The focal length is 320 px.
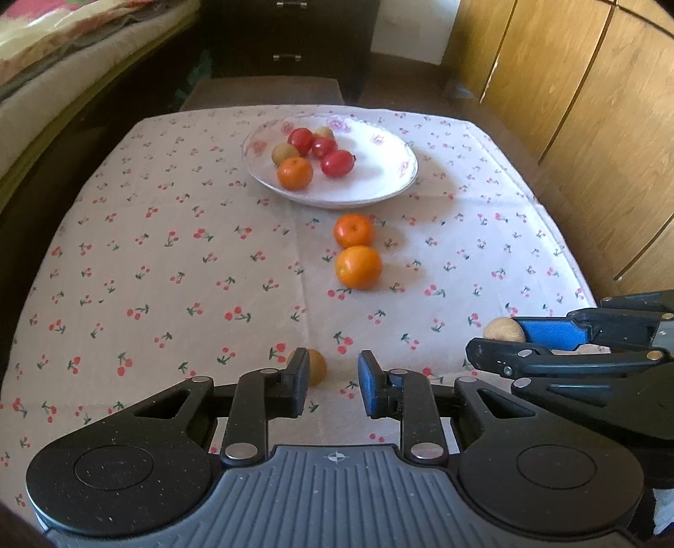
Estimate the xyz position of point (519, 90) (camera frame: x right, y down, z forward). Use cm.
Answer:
(59.9, -63.7, 75.3)

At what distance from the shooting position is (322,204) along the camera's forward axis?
10.26 inches

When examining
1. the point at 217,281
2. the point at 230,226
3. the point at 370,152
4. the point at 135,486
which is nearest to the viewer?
the point at 135,486

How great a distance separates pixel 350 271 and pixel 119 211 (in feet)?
0.797

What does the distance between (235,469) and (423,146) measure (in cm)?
44.4

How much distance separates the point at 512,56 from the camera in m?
0.729

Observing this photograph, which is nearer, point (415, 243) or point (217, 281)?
point (217, 281)

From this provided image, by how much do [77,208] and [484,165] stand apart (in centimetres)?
52.6

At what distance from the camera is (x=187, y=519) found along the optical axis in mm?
39

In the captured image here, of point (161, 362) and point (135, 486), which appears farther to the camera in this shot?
point (161, 362)

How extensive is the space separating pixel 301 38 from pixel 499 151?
773 mm

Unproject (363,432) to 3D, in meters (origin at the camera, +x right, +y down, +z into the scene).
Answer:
(0.018, 0.094, 0.188)

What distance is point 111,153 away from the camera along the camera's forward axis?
1.065ft

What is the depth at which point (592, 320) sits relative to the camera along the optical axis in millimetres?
129

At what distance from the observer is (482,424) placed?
0.219 feet

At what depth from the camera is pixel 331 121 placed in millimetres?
363

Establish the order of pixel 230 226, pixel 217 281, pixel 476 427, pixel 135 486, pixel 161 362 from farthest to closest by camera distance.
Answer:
pixel 230 226 > pixel 217 281 > pixel 161 362 > pixel 476 427 > pixel 135 486

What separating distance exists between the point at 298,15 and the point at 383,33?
550mm

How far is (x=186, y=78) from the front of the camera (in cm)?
66.1

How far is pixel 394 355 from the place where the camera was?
0.222 m

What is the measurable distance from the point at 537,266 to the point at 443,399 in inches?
11.16

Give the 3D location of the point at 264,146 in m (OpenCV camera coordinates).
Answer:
(-0.079, -0.155, 0.323)

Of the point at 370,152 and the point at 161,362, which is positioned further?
the point at 370,152
